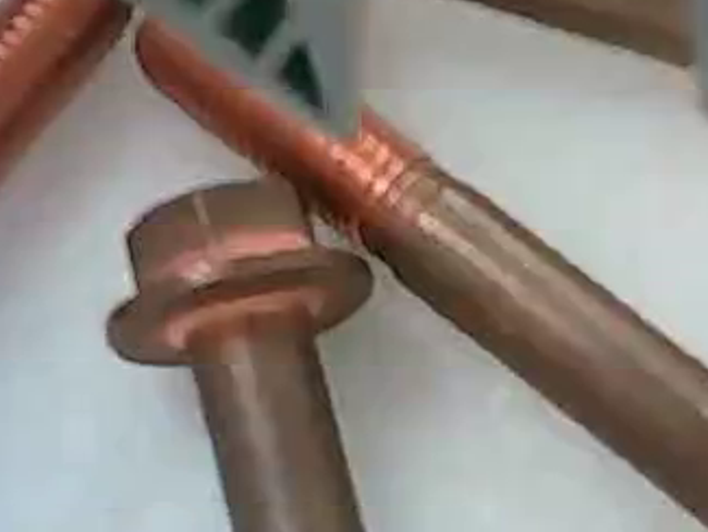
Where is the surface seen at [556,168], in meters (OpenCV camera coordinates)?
(0.033, -0.016, 0.164)

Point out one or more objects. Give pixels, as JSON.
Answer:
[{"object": "longer bolt", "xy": [580, 352]}]

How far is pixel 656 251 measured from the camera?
16.7cm

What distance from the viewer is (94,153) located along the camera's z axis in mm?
165

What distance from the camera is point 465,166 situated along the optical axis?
0.17 meters

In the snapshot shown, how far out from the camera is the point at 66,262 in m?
0.17

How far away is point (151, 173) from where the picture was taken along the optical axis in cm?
16.6

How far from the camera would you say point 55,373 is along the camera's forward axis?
17.0 centimetres

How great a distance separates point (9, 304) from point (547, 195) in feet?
0.30

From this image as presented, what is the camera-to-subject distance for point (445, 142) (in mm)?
164

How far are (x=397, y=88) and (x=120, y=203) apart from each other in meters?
0.05

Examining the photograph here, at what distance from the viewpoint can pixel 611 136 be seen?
0.534 feet

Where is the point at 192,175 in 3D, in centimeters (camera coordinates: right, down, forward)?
(-2.7, -1.5, 16.6)
